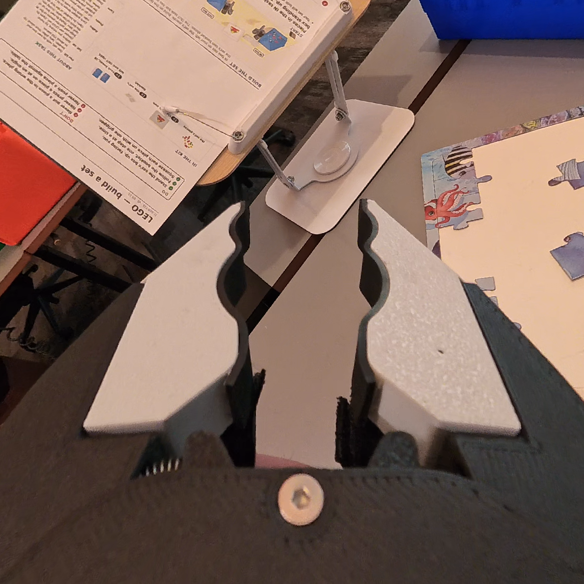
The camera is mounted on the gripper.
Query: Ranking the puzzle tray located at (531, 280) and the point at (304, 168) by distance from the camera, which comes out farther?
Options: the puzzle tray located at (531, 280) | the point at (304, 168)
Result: the point at (304, 168)
